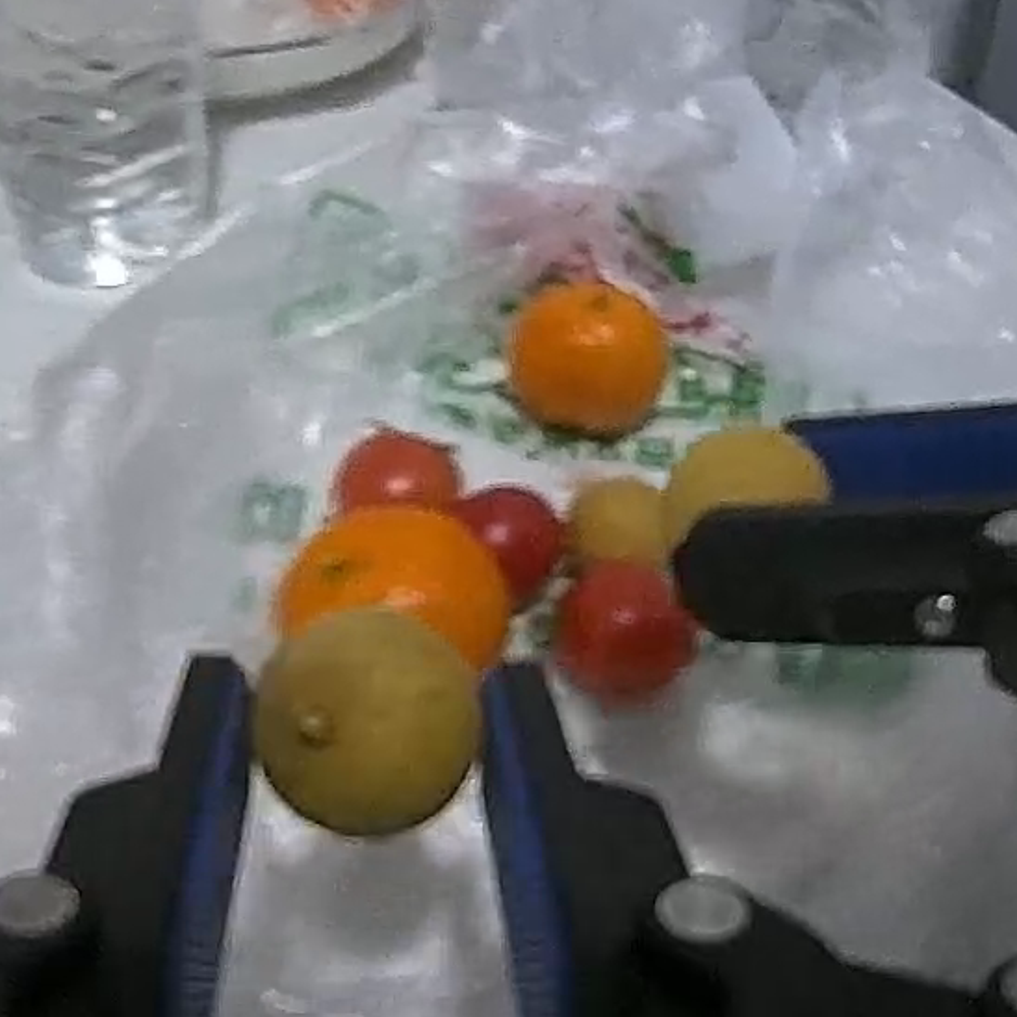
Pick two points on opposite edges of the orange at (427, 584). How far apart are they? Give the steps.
True span ~ 4.1 cm
Edges: (292, 563), (510, 598)
Span in pixels = sqrt((510 - 292)**2 + (598 - 563)**2) = 221 px
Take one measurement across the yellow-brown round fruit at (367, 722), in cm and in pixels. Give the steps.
True span ~ 2.4 cm
Edges: (367, 607), (367, 836)
Span in pixels = 836 - 607 = 229 px
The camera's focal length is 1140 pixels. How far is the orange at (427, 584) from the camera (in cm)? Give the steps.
Distance from the camera = focal length * true span / span in pixels = 1140 * 4.1 / 221 = 21.1 cm
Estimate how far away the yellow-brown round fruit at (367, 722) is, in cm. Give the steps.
Distance from the camera = focal length * true span / span in pixels = 1140 * 2.4 / 229 = 11.9 cm
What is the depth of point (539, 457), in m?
0.284
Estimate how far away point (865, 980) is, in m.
0.073
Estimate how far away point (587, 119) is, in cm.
29.5
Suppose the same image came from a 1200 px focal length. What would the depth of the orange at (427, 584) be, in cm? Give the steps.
Distance from the camera = focal length * true span / span in pixels = 1200 * 4.1 / 221 = 22.3 cm
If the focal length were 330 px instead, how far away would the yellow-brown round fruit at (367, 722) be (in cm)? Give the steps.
Distance from the camera = focal length * true span / span in pixels = 330 * 2.4 / 229 = 3.5 cm
